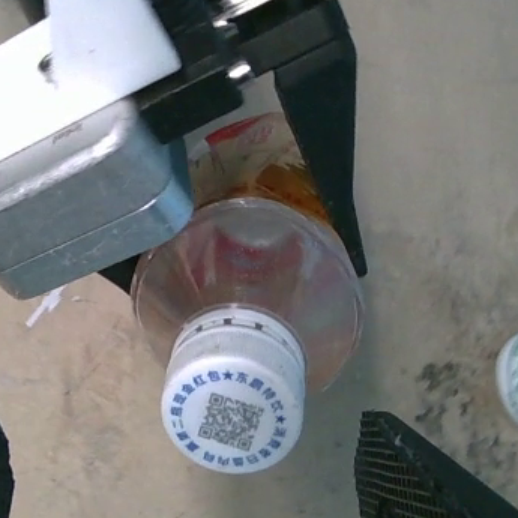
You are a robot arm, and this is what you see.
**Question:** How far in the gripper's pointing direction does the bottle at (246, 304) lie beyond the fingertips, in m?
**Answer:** 0.042

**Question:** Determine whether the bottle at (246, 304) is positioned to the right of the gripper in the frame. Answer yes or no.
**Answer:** yes

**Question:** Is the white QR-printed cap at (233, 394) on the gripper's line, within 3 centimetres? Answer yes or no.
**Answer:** yes

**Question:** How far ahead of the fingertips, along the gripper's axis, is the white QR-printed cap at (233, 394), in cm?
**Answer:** 2.1

